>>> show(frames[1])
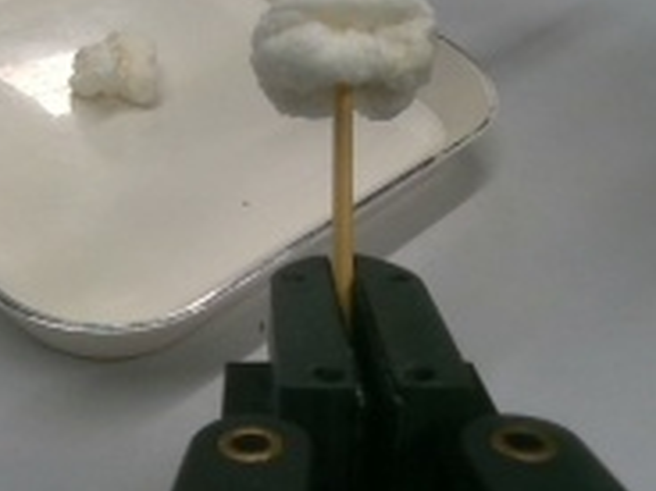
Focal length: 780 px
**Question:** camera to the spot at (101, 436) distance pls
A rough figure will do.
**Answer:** About 14 cm

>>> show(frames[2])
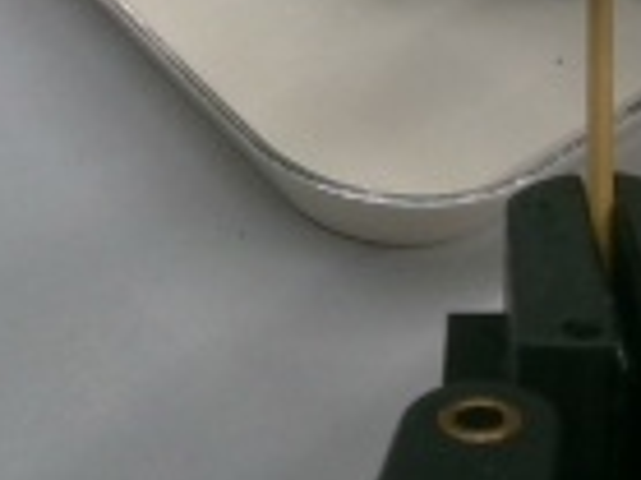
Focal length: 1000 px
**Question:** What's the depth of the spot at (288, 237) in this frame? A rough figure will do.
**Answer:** About 16 cm

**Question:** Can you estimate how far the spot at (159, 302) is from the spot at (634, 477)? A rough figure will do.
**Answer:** About 9 cm

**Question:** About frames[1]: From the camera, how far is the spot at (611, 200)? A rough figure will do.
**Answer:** About 22 cm

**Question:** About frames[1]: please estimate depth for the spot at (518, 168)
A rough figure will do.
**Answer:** About 23 cm

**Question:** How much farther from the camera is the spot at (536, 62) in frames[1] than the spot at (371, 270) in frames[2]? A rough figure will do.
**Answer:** 11 cm

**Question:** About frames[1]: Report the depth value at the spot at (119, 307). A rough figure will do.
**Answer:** About 16 cm

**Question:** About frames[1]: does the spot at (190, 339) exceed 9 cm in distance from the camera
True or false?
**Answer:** True

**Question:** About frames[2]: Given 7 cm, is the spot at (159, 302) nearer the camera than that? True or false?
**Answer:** False

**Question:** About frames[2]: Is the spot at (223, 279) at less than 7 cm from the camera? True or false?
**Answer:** False

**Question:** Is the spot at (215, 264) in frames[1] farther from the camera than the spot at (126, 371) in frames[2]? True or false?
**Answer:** True

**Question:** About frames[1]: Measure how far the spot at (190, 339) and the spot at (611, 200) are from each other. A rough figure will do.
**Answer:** About 13 cm

